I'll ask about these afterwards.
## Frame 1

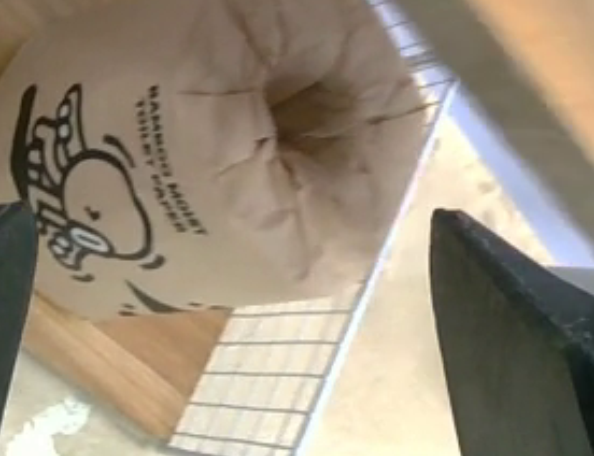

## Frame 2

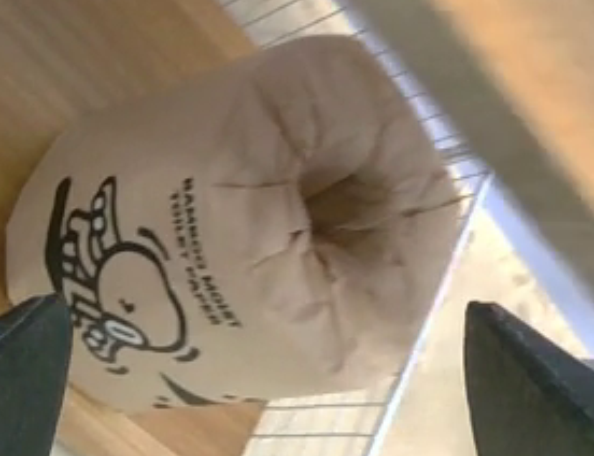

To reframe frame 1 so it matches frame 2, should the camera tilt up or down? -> up
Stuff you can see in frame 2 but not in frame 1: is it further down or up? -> up
